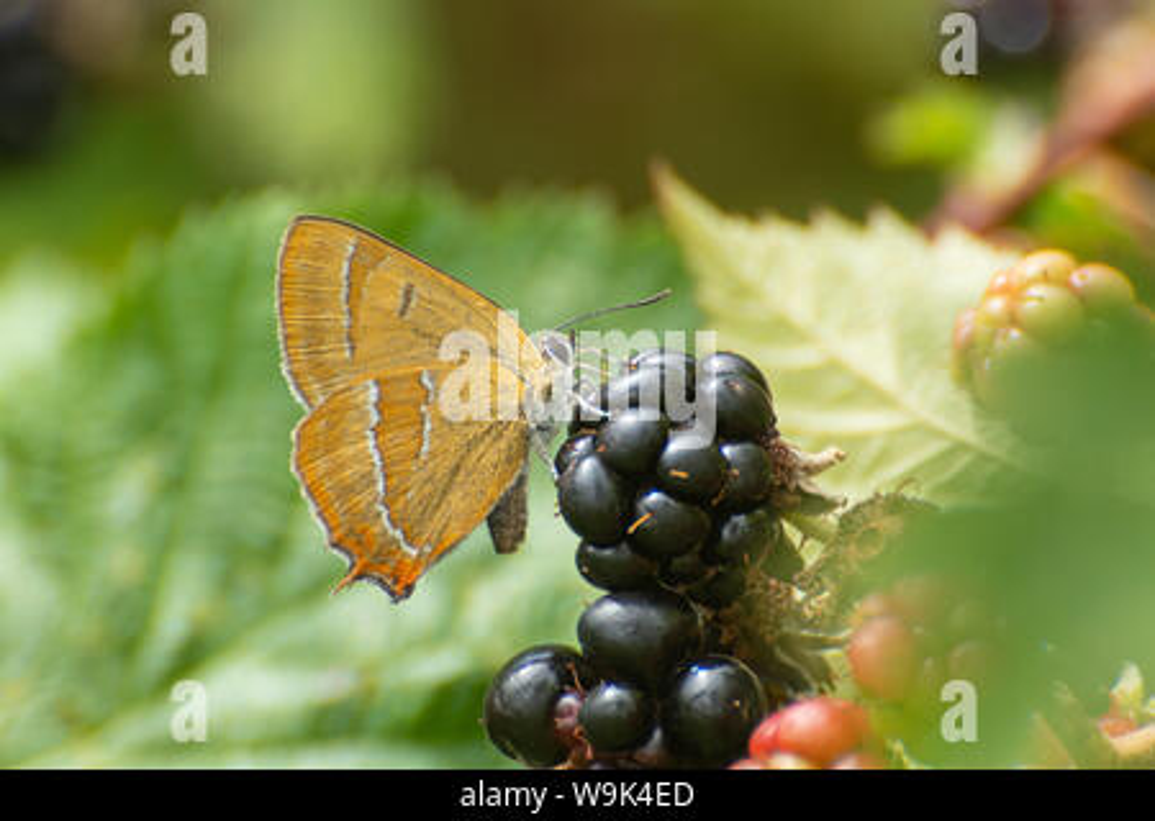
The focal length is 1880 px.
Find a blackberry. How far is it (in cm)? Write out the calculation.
Position in the image: (668, 565)
Edges: (642, 765), (694, 360)
Apparent span = sqrt((694 - 642)^2 + (765 - 360)^2) = 408 px
Real span ≈ 2.5 cm
Distance from the camera = focal length * real span / apparent span = 1880 * 2.5 / 408 = 11.5 cm
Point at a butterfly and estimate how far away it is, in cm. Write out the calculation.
Position in the image: (401, 401)
Edges: (340, 221), (453, 545)
Apparent span = sqrt((453 - 340)^2 + (545 - 221)^2) = 343 px
Real span ≈ 2.3 cm
Distance from the camera = focal length * real span / apparent span = 1880 * 2.3 / 343 = 12.6 cm
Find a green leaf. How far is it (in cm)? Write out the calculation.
Position in the image: (853, 339)
Edges: (663, 173), (994, 478)
Apparent span = sqrt((994 - 663)^2 + (478 - 173)^2) = 450 px
Real span ≈ 3.5 cm
Distance from the camera = focal length * real span / apparent span = 1880 * 3.5 / 450 = 14.6 cm
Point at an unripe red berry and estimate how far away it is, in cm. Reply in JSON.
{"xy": [820, 729], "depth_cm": 10.9}
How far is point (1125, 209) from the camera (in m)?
0.17
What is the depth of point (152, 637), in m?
0.17
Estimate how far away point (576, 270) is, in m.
0.18
